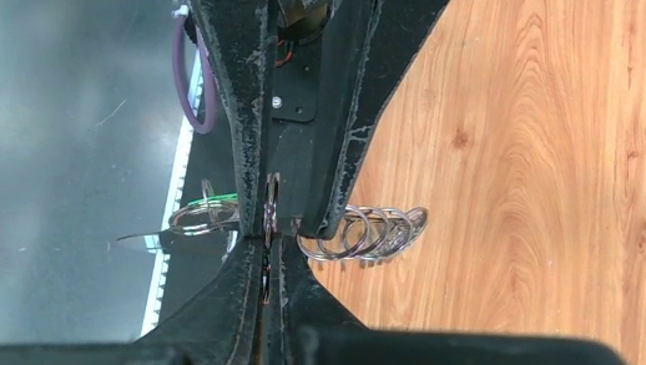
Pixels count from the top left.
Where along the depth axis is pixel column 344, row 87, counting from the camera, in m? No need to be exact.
roughly 0.11 metres
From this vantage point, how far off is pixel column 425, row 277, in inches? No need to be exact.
roughly 18 inches
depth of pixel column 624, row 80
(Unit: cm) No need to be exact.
roughly 49 centimetres
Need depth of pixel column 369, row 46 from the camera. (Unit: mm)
roughly 101 millimetres
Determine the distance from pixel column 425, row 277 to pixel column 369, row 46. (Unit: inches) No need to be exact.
roughly 15 inches
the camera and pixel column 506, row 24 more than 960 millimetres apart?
no
